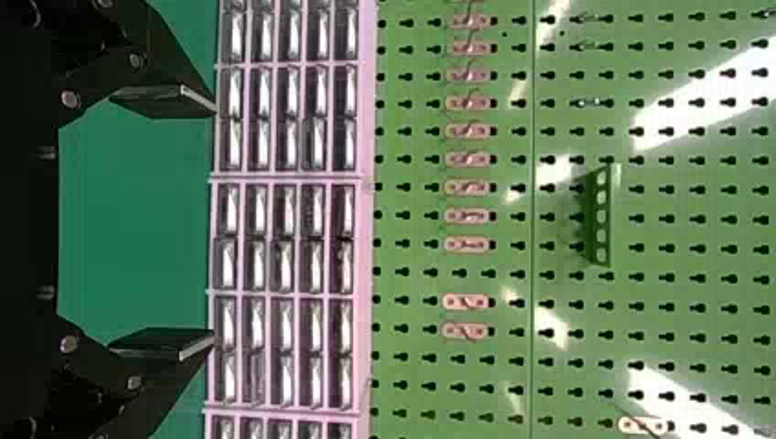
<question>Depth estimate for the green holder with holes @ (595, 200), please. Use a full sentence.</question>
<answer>Seen from the camera, the green holder with holes @ (595, 200) lies at a depth of 64.3cm.</answer>
